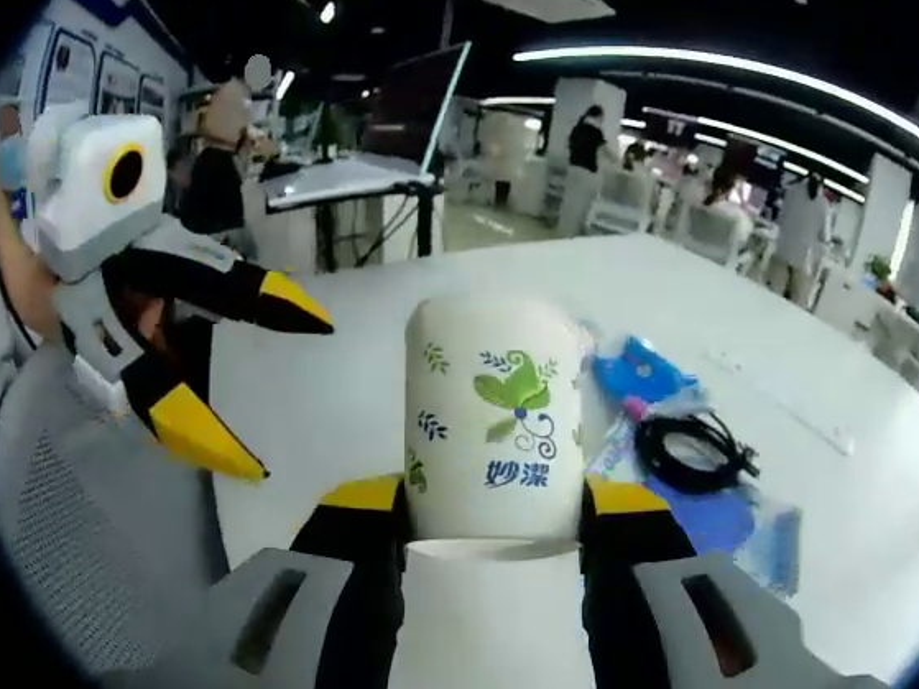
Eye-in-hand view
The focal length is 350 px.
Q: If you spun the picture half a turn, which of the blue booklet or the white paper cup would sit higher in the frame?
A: the blue booklet
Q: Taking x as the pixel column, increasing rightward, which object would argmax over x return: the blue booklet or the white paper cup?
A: the blue booklet
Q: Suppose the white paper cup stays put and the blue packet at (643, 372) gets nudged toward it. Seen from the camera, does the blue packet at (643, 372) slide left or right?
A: left
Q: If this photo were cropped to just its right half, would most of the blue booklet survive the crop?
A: yes
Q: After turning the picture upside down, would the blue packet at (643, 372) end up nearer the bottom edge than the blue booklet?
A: yes
